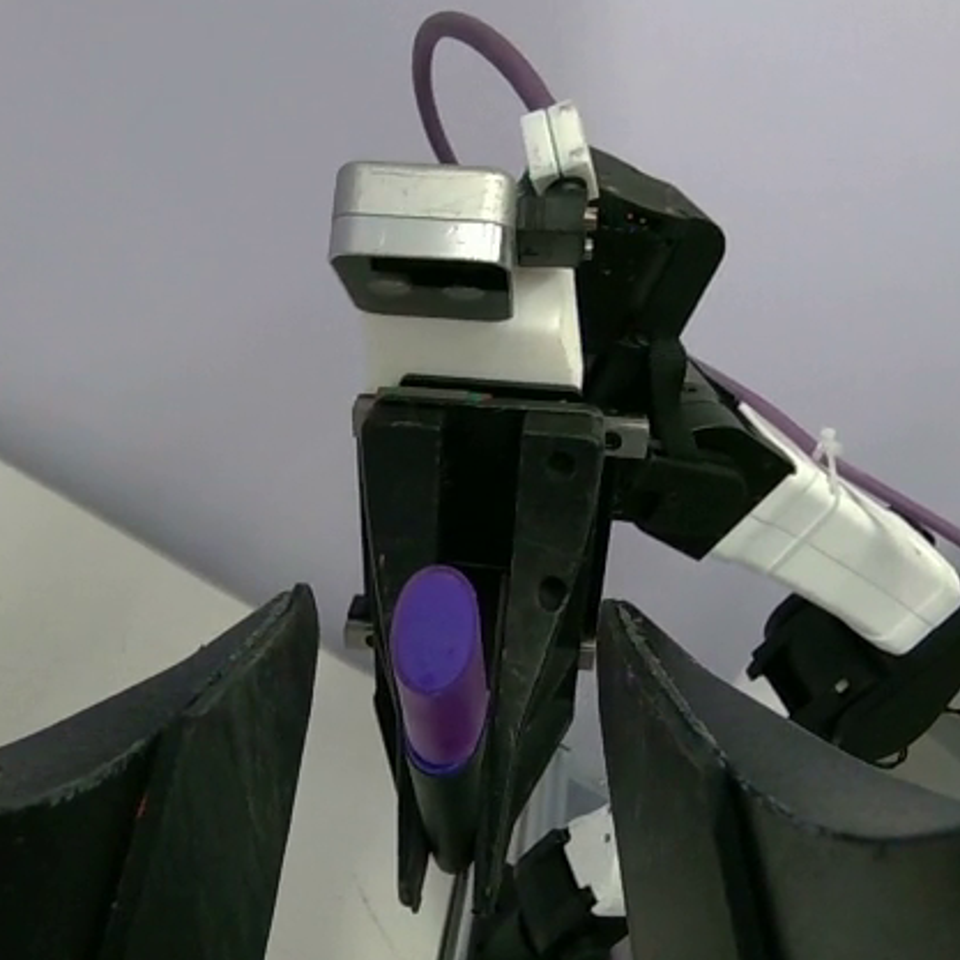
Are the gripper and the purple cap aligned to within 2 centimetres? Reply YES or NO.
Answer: YES
